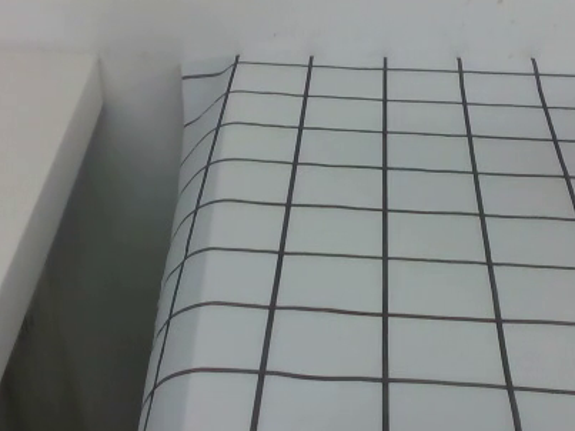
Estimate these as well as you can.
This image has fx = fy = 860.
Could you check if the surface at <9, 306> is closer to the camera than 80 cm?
Yes
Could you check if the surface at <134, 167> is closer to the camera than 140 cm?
Yes
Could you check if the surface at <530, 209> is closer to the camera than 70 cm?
Yes
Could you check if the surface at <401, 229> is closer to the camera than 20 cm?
No
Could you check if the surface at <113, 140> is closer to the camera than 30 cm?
No
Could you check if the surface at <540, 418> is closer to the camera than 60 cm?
Yes
